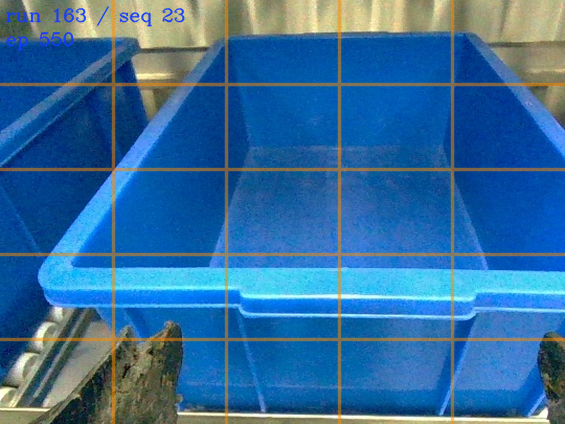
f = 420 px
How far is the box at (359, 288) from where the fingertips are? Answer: 108mm
